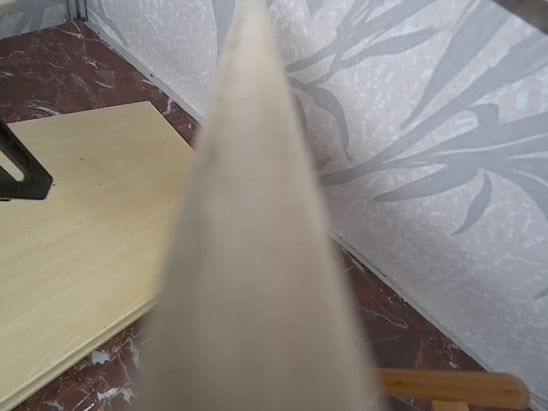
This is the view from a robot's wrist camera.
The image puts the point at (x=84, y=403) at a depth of 308 millimeters.
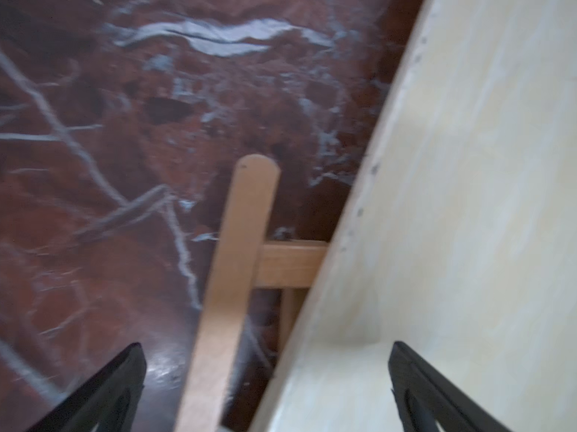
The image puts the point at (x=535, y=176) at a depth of 118 millimeters.
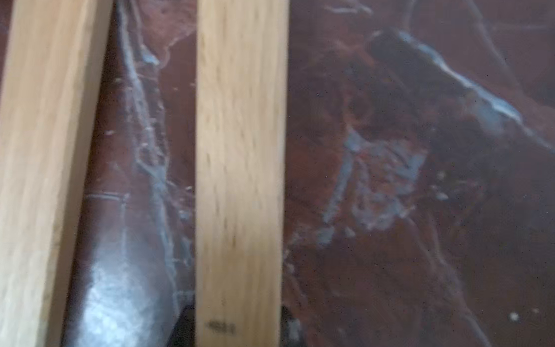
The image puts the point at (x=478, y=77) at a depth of 102 millimeters.
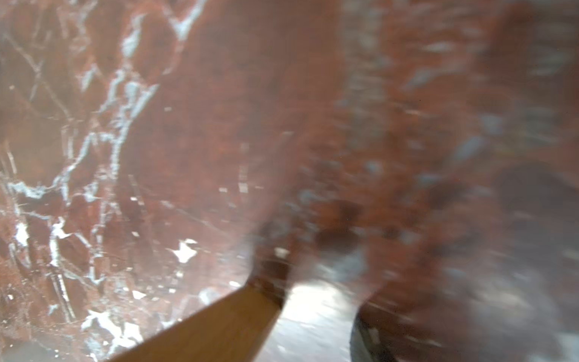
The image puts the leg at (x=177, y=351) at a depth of 65 millimeters.
